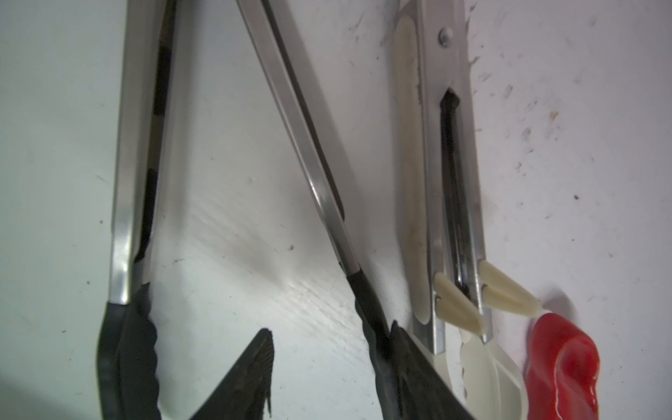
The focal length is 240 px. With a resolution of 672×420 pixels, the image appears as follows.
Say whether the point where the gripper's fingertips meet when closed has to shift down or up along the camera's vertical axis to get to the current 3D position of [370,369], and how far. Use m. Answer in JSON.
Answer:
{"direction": "down", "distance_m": 0.037}

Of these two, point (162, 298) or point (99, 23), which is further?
point (162, 298)

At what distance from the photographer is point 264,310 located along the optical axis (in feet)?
0.391

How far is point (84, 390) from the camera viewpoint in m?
0.119

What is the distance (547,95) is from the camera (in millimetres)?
108

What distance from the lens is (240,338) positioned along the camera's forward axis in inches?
4.78

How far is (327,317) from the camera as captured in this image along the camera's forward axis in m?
0.124

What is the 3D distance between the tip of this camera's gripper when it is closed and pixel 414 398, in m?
0.035

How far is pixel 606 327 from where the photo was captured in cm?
14.8

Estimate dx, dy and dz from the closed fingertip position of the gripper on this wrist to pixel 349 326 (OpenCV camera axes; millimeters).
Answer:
(9, 10, 32)

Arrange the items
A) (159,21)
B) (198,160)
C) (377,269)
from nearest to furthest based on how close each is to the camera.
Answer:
(159,21), (198,160), (377,269)

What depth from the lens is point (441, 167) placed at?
3.66 inches

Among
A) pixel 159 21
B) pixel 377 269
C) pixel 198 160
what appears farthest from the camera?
pixel 377 269

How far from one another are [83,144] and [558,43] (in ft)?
0.666

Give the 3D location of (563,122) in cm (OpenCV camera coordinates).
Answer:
(11.0, -3.8, 11.2)

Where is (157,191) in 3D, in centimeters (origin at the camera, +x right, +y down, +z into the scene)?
(-7.1, -0.6, 9.6)

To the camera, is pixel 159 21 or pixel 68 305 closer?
pixel 159 21

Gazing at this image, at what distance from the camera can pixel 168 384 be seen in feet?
0.405

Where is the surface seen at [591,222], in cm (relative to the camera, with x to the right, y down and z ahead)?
(14.1, 0.8, 12.7)

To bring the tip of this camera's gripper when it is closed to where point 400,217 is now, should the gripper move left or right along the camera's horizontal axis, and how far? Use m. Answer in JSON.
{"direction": "right", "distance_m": 0.034}

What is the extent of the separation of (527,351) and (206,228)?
197 mm

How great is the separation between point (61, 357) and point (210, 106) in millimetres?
135

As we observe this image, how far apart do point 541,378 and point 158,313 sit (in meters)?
0.212

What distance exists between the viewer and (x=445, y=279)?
100 millimetres

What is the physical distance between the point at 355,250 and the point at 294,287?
3.5 centimetres

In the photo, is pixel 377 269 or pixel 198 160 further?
pixel 377 269

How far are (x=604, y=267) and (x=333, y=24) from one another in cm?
19.1
